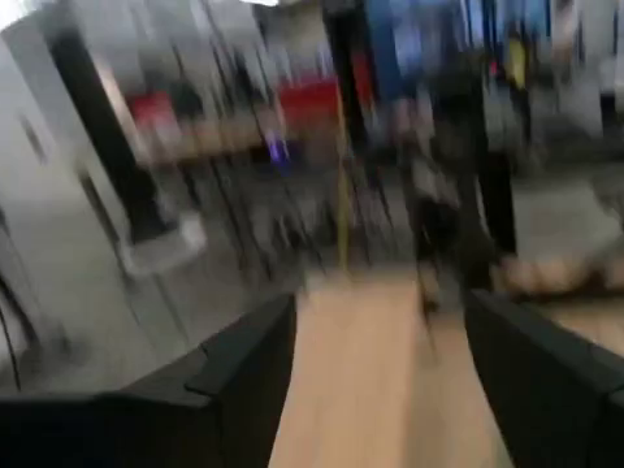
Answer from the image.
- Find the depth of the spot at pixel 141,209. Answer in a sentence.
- The distance between the camera and the spot at pixel 141,209 comes out to 6.4 feet.
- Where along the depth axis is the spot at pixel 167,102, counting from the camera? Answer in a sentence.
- Seen from the camera, the spot at pixel 167,102 lies at a depth of 9.7 feet.
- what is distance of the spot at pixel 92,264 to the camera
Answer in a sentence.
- The spot at pixel 92,264 is at a depth of 12.1 feet.
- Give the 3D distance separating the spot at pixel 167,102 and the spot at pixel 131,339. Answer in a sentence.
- The segment joining the spot at pixel 167,102 and the spot at pixel 131,339 has a length of 5.2 feet.
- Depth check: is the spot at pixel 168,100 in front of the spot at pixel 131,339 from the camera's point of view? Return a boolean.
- False
